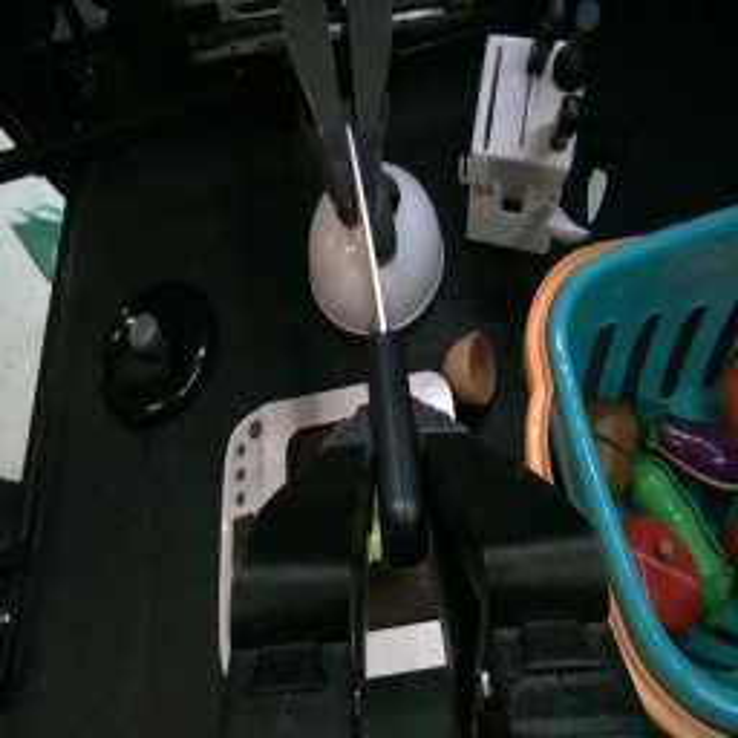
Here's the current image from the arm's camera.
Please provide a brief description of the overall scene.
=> A gripper holds a black-handled knife above a dark surface, with its blade extending towards a second pair of gripper fingers. Around it are a white knife holder, a rounded pale object, a black lid-like disc and a white board or tray. On the right, a teal basket contains colourful items resembling fruit and vegetables.
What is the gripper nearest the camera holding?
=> A knife with a black handle
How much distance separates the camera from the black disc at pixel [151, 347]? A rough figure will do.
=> 413 mm
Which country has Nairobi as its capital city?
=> Nairobi is the capital city of Kenya.
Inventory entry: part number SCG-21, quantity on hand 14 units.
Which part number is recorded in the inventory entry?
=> SCG-21
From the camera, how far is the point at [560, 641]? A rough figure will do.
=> 71 mm
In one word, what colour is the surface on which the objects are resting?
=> Black
